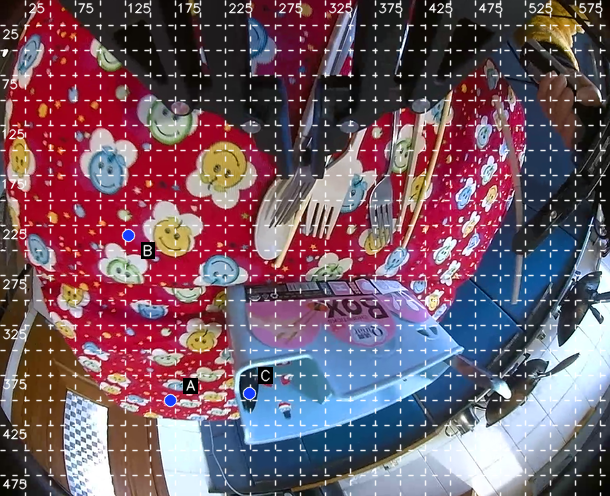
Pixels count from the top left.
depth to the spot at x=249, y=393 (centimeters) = 14
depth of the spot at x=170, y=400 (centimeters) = 23
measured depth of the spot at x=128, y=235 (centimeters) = 12
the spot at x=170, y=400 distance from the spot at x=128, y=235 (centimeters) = 28
